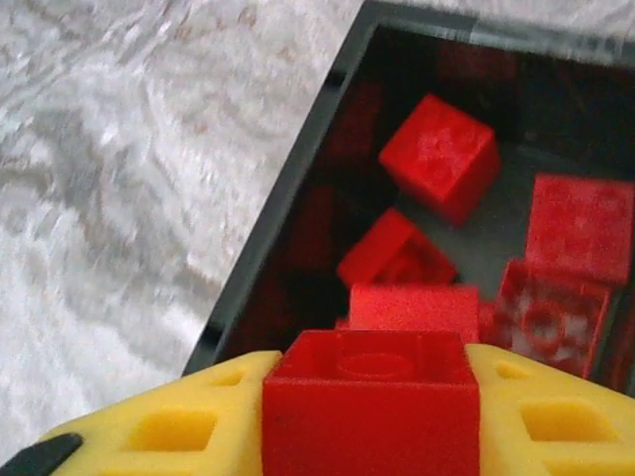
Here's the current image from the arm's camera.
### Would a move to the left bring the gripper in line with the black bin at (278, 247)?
yes

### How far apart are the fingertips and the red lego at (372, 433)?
0.024 m

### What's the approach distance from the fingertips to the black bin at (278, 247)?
0.070 m

